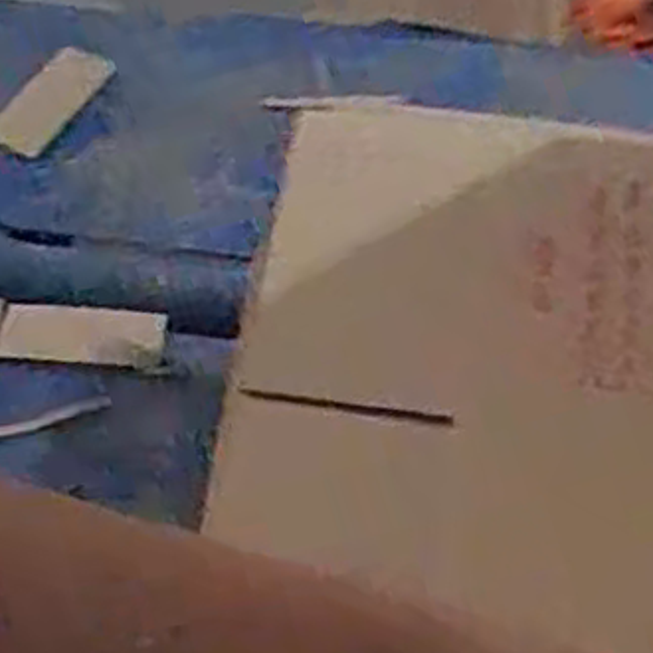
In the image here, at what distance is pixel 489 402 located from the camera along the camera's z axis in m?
0.504

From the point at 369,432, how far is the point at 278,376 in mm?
40

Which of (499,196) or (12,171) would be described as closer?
(499,196)

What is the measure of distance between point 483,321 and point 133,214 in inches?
11.12

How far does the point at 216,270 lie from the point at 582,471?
0.860 ft

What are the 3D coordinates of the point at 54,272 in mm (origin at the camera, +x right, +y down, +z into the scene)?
(-145, -29, 706)

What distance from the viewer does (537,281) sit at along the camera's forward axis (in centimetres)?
52.4

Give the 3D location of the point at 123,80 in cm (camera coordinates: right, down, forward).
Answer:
(-11.8, -14.3, 78.4)

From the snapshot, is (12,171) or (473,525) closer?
(473,525)

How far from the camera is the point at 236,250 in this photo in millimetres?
704

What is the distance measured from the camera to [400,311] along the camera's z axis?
0.518 meters

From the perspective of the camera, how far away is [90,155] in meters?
0.742

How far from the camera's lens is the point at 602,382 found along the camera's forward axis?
0.508 meters

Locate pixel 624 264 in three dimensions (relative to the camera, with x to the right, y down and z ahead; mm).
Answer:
(114, -23, 533)

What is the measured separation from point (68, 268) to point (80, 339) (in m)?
0.051

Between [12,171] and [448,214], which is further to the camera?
[12,171]

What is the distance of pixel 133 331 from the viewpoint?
67.6 centimetres

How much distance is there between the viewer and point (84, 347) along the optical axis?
2.212ft

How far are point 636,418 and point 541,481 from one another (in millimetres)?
41

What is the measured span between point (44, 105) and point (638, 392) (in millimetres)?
396

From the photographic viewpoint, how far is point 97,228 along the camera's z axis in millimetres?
729
